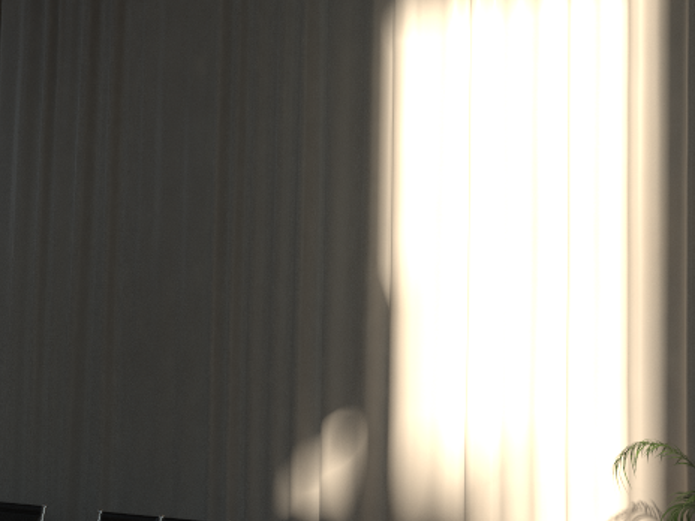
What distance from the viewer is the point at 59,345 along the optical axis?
34.7 feet

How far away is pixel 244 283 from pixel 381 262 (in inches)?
46.2

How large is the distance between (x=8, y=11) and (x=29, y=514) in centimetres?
450

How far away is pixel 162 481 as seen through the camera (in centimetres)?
975

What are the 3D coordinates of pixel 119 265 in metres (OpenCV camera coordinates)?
(-1.80, 0.04, 10.29)

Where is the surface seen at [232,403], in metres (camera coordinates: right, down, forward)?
(-0.82, 1.03, 9.39)

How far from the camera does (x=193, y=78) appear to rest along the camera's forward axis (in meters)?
9.97

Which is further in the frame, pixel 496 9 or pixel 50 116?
pixel 50 116

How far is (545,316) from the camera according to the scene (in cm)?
806

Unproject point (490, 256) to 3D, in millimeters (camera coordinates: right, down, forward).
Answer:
(877, -15, 8368)

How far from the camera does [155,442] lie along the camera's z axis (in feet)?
32.2

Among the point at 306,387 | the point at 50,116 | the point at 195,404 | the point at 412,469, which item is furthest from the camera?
the point at 50,116

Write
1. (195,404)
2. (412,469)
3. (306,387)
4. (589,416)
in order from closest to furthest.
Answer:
(589,416) < (412,469) < (306,387) < (195,404)

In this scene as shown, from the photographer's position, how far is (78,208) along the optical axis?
34.5ft

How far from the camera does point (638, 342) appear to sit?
767cm

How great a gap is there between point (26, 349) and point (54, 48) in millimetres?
2537

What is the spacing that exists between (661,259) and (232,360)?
3174 millimetres

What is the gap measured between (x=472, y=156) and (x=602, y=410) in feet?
5.84

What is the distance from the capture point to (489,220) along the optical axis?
840cm

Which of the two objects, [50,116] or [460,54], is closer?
[460,54]

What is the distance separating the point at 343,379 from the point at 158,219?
7.06ft

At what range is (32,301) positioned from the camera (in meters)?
10.7

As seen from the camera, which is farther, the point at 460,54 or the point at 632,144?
the point at 460,54
